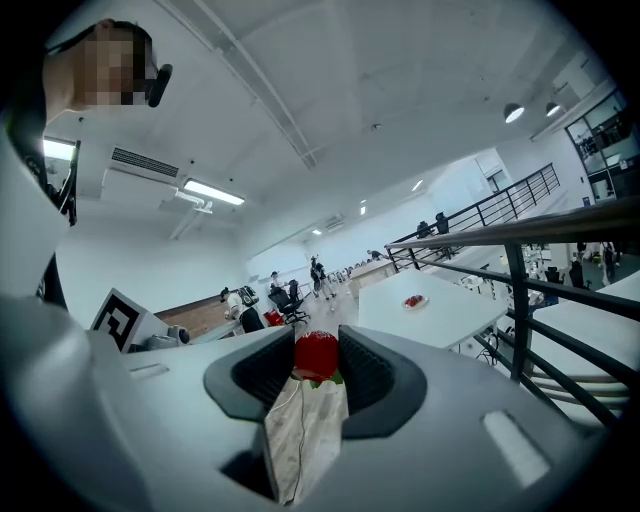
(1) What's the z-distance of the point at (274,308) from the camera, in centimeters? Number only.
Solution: 446.0
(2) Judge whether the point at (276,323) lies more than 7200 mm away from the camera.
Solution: no
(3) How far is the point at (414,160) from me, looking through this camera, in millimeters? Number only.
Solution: 2775
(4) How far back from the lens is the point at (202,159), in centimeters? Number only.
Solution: 184.8
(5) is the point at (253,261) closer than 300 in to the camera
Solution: yes
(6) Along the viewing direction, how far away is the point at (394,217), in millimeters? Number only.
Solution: 5831
